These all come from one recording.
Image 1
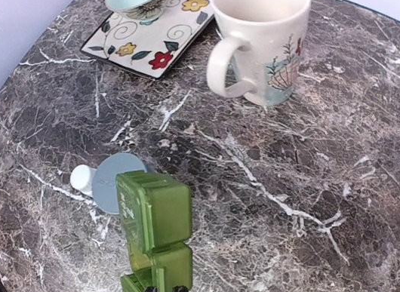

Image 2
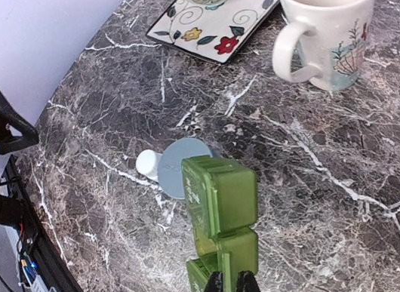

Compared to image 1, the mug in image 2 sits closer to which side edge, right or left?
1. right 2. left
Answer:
1
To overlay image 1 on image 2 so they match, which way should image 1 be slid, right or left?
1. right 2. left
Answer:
1
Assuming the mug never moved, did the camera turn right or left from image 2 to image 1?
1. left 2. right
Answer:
2
